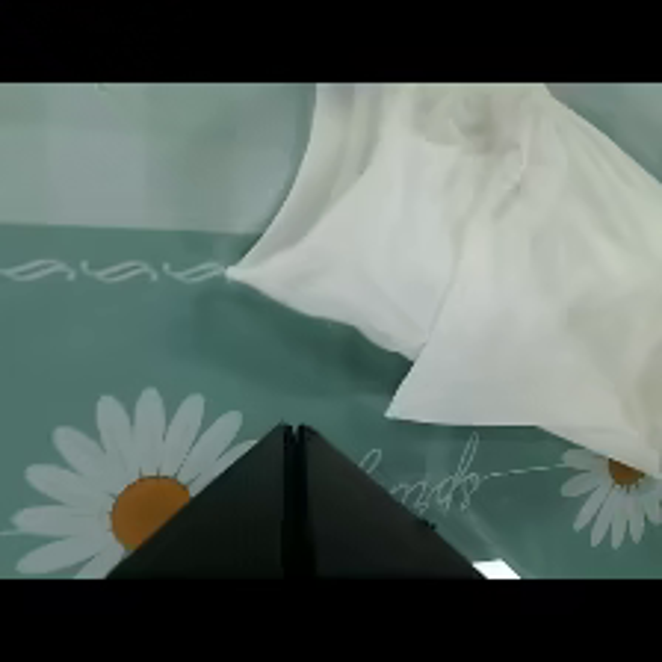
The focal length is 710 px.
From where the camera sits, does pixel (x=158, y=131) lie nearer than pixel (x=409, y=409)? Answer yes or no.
yes
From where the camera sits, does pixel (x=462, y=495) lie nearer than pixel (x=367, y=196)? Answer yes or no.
no
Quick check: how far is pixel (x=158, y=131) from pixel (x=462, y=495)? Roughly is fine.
26 cm
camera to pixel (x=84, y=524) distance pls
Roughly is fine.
31 cm
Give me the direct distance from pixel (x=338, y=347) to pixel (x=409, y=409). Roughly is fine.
6 cm
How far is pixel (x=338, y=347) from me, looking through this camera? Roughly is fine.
36 cm
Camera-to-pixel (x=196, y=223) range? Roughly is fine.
31 cm
